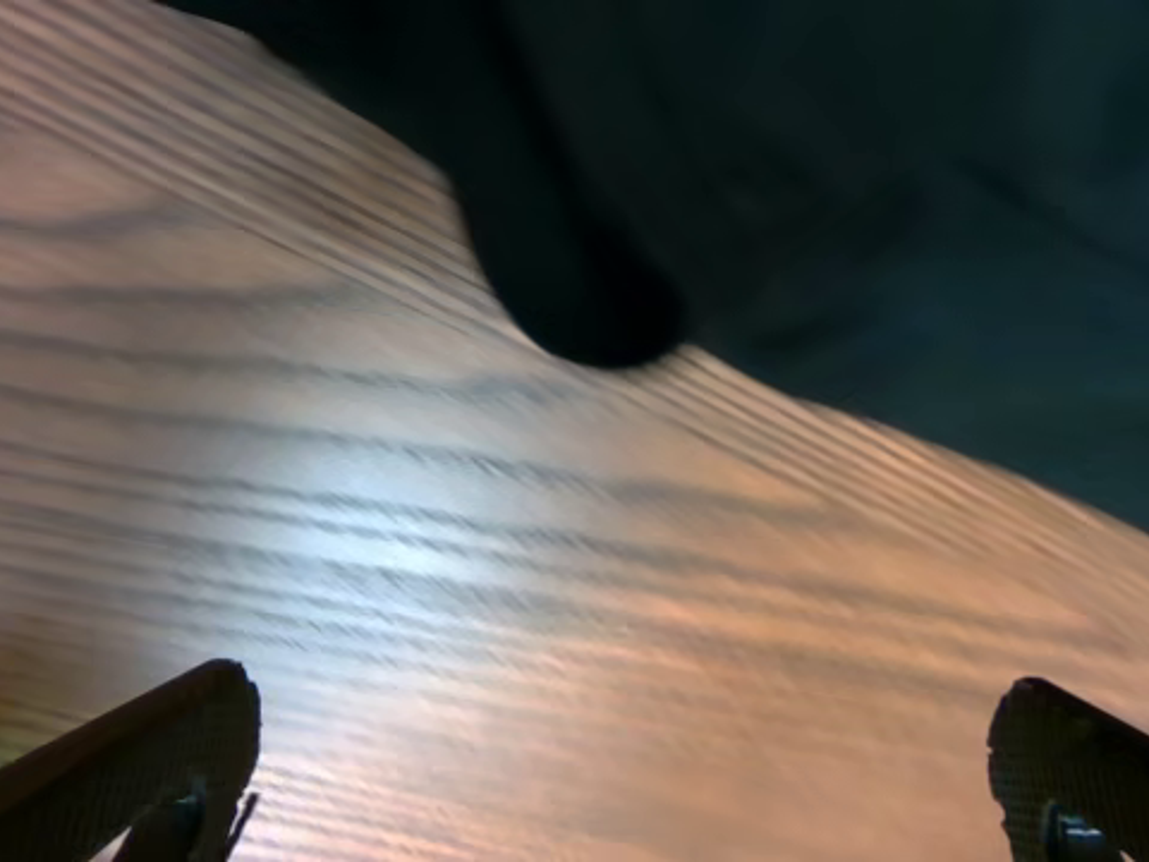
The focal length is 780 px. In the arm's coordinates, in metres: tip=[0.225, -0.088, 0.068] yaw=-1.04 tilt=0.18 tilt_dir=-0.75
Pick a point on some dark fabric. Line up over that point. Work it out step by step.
Dark fabric: at (1006, 216)
Where the gripper would land: (561, 441)
Offset right in the image: about 0.095 m
Offset up in the image: about 0.047 m
Image right, in the arm's axes = (cos(yaw), sin(yaw)) = (cos(-1.04), sin(-1.04)) = (0.506, -0.862)
Image up, in the arm's axes = (-sin(yaw), cos(yaw)) = (0.862, 0.506)
Move = offset right * image right + offset up * image up = 0.095 * (0.506, -0.862) + 0.047 * (0.862, 0.506) = (0.089, -0.058) m
New position = tip + move = (0.225, -0.088) + (0.089, -0.058) = (0.314, -0.146) m
Length of the move = sqrt(0.089^2 + (-0.058)^2) = 0.106 m
Lined up already (within 0.02 m)? 0.106 >= 0.02, so no
